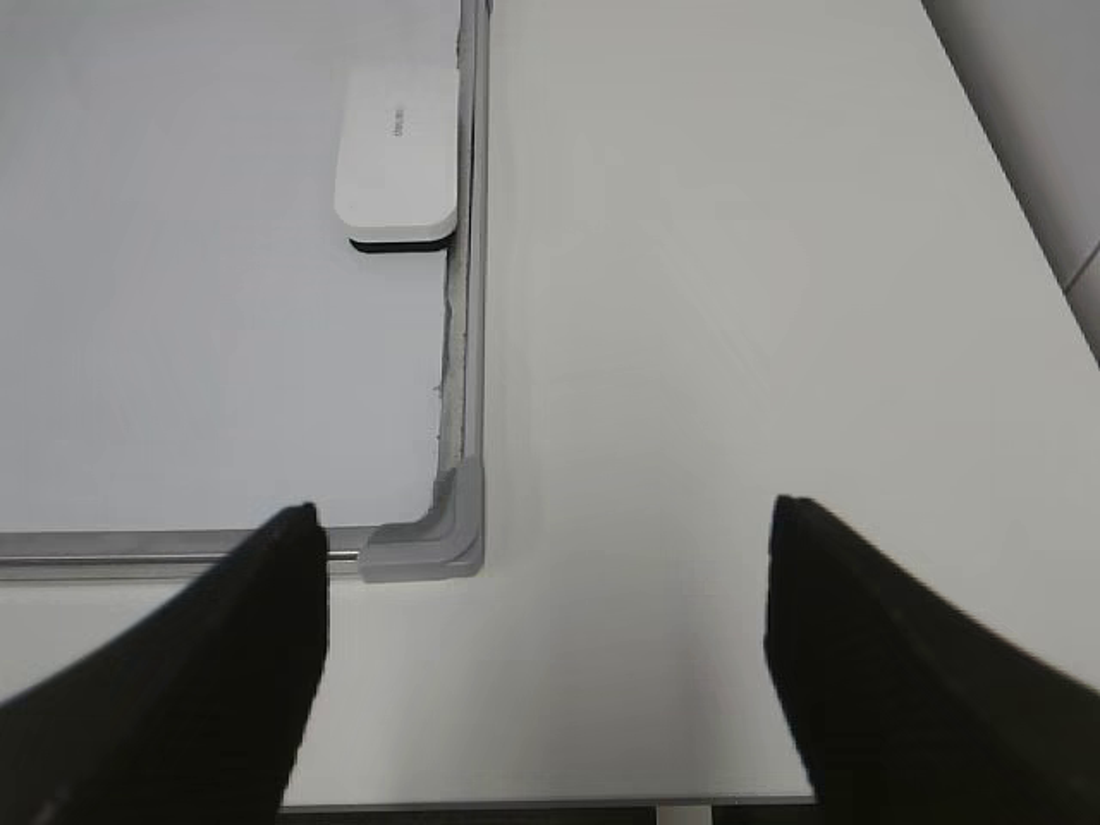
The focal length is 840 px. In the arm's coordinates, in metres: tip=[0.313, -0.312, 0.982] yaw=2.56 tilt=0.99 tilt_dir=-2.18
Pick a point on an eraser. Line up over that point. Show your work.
Eraser: pixel (399, 150)
Going straight down, the gripper lands at: (515, 773)
Error right in the image ≈ -0.064 m
Error up in the image ≈ 0.303 m
Image right, in the arm's axes = (cos(yaw), sin(yaw)) = (cos(2.56), sin(2.56)) = (-0.836, 0.549)
Image up, in the arm's axes = (-sin(yaw), cos(yaw)) = (-0.549, -0.836)
Move = error right × image right + error up × image up = -0.064 × (-0.836, 0.549) + 0.303 × (-0.549, -0.836) = (-0.113, -0.288) m
Goal = tip + move = (0.313, -0.312) + (-0.113, -0.288) = (0.200, -0.600) m
Length of the move = √((-0.113)² + (-0.288)²) = 0.309 m
Lined up before moving (within 0.02 m)? 0.309 ≥ 0.02, so no
